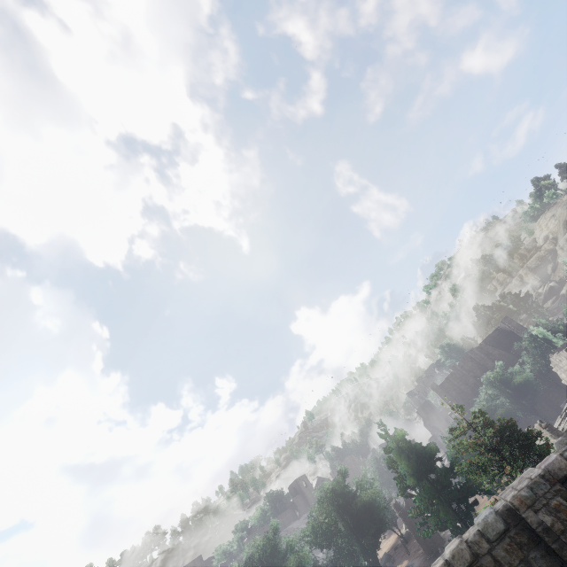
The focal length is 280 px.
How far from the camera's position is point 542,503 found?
711cm

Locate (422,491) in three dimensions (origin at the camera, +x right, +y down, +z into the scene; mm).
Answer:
(10010, 15000, 20469)

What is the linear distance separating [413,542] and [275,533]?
26646 millimetres

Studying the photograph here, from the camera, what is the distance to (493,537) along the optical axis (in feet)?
24.1

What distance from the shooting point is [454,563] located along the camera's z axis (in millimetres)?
7371

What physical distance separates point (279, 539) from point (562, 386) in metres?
47.7

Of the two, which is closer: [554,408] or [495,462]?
[495,462]

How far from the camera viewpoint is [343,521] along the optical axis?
31.8 m

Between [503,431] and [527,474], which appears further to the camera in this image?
[503,431]

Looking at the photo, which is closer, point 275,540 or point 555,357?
point 555,357

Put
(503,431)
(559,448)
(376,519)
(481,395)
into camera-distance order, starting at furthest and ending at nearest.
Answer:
(481,395) → (376,519) → (503,431) → (559,448)

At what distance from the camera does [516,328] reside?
53.4 meters

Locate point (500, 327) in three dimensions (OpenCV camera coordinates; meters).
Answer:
(44.54, 8.98, 58.06)

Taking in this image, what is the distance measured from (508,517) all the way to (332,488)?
34.5 m

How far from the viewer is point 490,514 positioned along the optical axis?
7.53m

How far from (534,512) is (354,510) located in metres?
34.4

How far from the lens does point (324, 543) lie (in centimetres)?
3309

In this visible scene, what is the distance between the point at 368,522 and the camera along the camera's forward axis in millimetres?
33031

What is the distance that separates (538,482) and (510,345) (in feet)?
208

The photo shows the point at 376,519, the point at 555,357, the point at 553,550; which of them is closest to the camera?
the point at 553,550

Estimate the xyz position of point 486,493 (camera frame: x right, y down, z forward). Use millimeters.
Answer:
(13582, 13996, 18938)

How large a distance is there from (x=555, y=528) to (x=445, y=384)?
168 feet

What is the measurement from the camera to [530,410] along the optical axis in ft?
125
